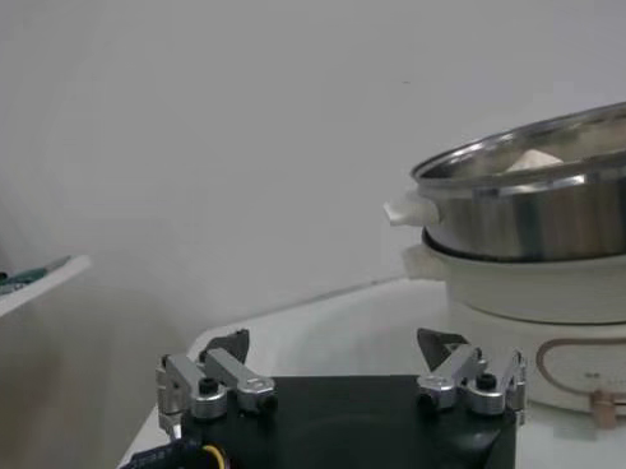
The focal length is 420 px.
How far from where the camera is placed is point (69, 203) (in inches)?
29.14

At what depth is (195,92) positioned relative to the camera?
692 mm

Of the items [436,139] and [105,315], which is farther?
[105,315]

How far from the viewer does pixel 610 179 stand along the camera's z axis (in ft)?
0.91

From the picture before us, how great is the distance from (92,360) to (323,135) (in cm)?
62.5

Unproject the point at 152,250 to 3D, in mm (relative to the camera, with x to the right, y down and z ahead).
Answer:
(-293, 29, 761)

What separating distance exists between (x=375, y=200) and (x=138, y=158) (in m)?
0.42

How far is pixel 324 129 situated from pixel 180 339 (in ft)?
1.58

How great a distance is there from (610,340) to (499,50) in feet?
1.70

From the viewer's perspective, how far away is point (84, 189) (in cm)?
73.3

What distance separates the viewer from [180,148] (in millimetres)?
715

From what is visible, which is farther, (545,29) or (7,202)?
(7,202)

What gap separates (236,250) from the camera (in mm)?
760

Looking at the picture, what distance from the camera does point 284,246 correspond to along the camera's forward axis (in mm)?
757

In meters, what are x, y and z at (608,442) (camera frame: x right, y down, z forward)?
(0.226, 0.159, 0.315)

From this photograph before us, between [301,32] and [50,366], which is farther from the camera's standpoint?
[50,366]

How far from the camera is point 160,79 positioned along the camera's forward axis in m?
0.69
